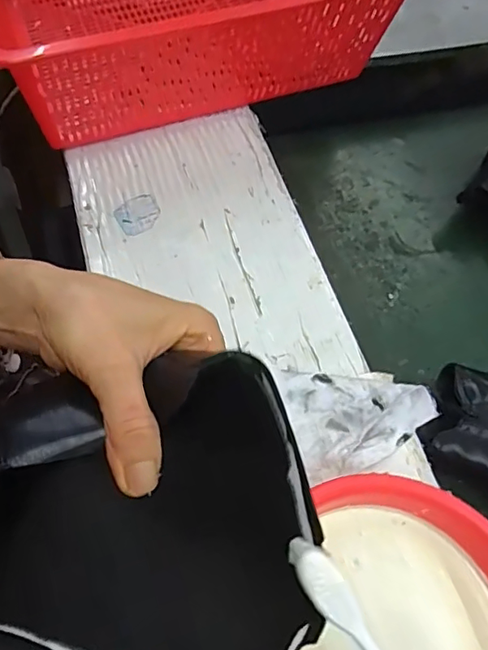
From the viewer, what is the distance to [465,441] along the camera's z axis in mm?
474

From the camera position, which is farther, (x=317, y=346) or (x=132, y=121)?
(x=132, y=121)

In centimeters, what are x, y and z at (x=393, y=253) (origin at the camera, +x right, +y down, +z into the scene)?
(16.8, -8.1, 62.9)

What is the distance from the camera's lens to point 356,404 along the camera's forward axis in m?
0.47

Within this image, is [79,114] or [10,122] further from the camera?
[10,122]

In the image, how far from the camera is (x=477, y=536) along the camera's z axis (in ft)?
1.19

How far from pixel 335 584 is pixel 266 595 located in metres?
0.03

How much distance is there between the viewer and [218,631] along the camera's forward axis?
0.723ft

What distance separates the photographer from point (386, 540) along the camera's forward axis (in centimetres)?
38.6

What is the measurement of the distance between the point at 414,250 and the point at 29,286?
1.592 feet

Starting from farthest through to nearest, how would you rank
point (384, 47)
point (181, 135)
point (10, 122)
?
point (10, 122) > point (384, 47) > point (181, 135)

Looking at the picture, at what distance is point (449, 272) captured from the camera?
2.056 ft

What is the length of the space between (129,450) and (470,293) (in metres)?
0.49

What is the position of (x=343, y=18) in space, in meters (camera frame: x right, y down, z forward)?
(0.103, -0.327, 0.582)

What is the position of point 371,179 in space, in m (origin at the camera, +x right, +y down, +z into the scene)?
(0.155, -0.180, 0.681)

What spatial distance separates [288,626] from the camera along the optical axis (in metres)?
0.22

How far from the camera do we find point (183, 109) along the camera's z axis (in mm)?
633

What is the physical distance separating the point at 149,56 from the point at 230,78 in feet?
0.38

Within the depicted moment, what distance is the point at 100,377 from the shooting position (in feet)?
0.77

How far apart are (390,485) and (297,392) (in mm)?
124

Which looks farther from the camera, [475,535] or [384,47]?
[384,47]

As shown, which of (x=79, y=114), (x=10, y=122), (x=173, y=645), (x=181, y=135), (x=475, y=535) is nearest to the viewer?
(x=173, y=645)

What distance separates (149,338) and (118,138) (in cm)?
44.7
